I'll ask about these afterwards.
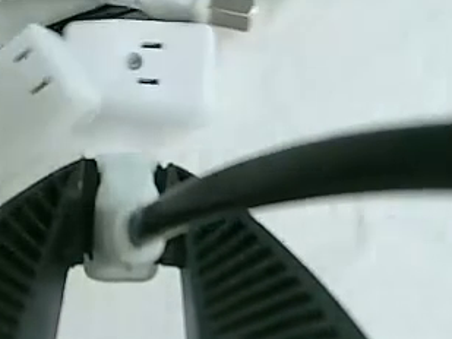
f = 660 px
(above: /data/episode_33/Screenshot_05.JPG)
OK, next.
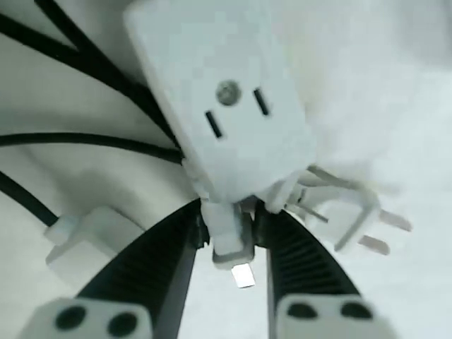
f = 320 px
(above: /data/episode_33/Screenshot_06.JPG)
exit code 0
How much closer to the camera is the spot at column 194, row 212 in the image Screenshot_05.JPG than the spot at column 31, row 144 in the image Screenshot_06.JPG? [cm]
3.2 cm.
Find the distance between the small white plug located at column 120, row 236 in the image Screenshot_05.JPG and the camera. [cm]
About 11.9 cm.
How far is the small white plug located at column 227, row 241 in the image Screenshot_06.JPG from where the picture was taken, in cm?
About 11.9 cm.
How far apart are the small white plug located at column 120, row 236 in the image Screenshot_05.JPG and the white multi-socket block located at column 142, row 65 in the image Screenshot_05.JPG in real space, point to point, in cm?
About 9.6 cm.
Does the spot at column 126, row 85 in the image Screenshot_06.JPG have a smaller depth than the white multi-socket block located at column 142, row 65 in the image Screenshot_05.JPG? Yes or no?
Yes.
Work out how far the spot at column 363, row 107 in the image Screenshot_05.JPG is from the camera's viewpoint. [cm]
About 22.7 cm.
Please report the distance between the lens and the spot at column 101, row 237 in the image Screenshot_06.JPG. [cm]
About 13.0 cm.
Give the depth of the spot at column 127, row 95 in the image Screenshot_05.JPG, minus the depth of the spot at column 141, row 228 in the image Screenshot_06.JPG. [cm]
5.6 cm.
